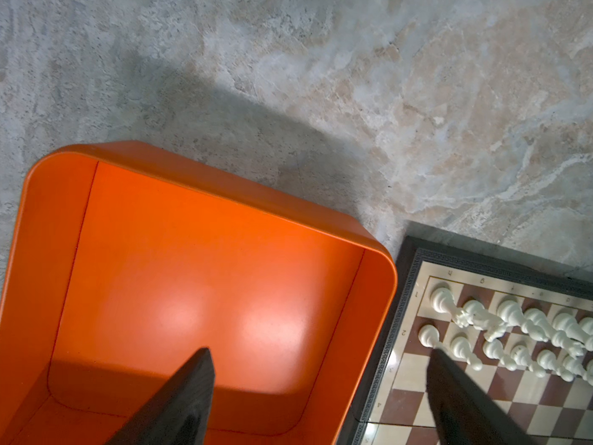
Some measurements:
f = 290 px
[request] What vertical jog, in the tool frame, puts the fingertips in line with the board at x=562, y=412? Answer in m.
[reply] 0.209 metres down
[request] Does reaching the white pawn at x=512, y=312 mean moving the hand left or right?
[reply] Right
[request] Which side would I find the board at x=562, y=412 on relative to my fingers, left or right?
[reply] Right
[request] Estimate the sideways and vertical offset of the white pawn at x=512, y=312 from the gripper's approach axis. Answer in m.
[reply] 0.155 metres to the right; 0.089 metres down
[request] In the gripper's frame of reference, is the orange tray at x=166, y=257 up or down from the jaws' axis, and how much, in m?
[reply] 0.031 metres down
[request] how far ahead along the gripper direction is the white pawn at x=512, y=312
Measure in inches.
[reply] 4.0 inches
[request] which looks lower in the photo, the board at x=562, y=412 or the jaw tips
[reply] The board at x=562, y=412
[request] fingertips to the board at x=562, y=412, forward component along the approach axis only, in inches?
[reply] 3.8 inches
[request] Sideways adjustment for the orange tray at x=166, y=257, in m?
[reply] 0.100 metres to the left
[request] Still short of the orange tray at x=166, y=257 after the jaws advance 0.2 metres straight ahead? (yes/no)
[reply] No
